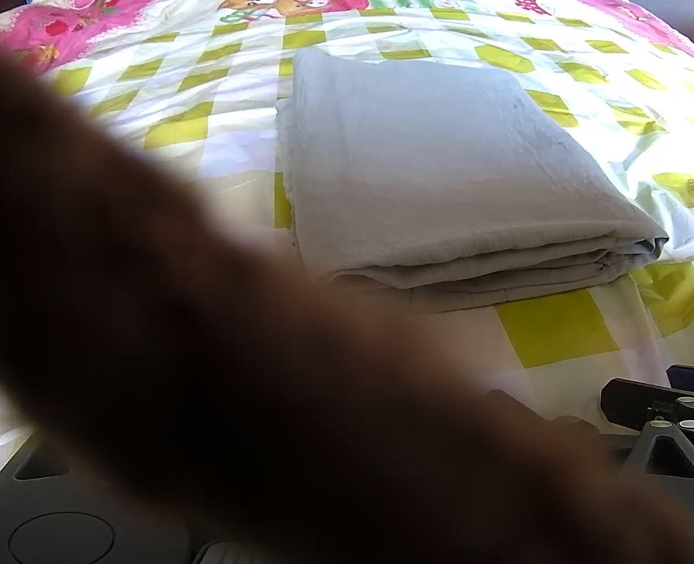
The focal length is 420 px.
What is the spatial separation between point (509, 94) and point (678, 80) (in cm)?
39.9

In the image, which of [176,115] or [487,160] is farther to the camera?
[176,115]

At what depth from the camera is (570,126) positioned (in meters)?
0.323

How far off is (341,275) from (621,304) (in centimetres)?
15.1

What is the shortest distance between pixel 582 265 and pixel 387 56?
12.61 inches

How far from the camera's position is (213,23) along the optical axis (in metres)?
0.588

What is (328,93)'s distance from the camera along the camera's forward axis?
252 mm

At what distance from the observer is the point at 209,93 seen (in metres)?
0.354

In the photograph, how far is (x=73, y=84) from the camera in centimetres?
44.3

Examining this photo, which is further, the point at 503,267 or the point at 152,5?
the point at 152,5

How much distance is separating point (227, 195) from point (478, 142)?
161 mm

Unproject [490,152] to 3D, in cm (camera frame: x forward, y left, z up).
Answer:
(23.5, -8.6, 7.8)

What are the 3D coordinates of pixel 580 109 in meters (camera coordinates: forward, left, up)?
(0.342, -0.226, 0.171)

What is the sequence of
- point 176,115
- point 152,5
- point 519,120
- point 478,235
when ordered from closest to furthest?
1. point 478,235
2. point 519,120
3. point 176,115
4. point 152,5

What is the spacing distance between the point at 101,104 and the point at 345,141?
1.155 ft

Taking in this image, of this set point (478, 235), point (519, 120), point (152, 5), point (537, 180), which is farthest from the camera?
point (152, 5)

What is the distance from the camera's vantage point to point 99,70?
0.462 metres

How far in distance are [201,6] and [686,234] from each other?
915mm

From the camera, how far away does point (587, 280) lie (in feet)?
0.655

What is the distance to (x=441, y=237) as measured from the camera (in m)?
0.180

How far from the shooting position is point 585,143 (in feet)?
1.016

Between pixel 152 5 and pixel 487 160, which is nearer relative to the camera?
pixel 487 160

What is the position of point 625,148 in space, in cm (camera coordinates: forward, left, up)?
(30.9, -25.2, 12.4)
